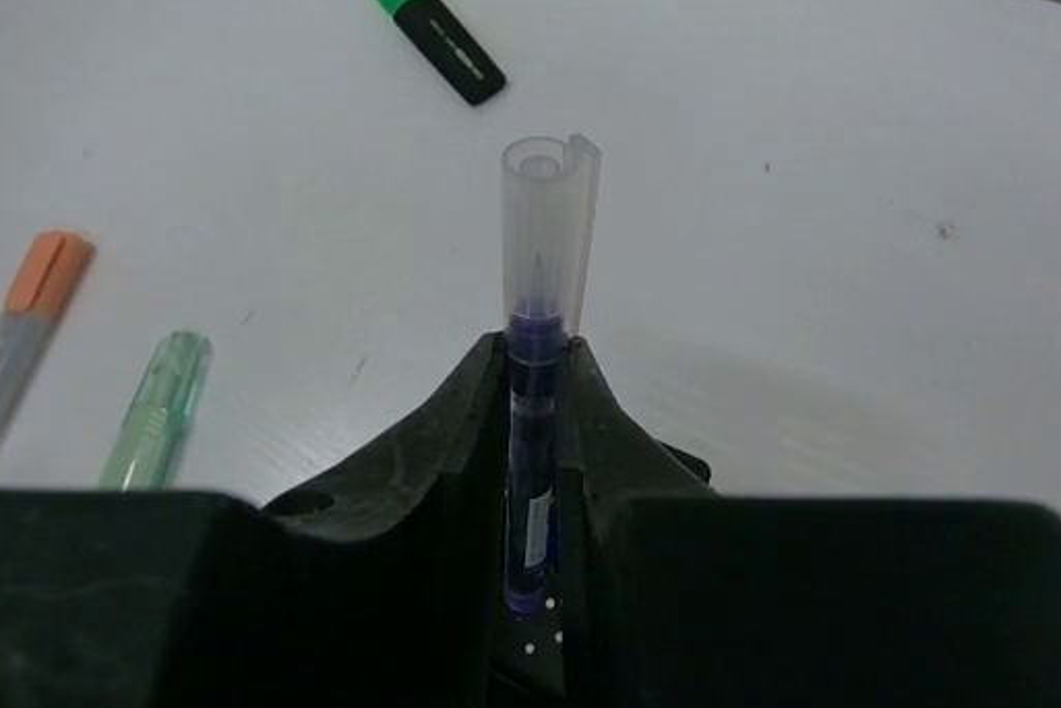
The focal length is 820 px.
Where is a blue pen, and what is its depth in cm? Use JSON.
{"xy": [553, 299], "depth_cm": 14.1}
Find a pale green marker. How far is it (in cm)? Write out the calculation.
Location: (143, 456)
Edges: (132, 403), (186, 425)
Apparent size = √((186 - 132)² + (425 - 403)²) = 58 px
True size ≈ 2.5 cm
Depth = focal length · true size / apparent size = 820 · 2.5 / 58 = 35.3 cm
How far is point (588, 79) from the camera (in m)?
0.417
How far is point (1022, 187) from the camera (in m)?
0.357
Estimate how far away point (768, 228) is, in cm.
36.5
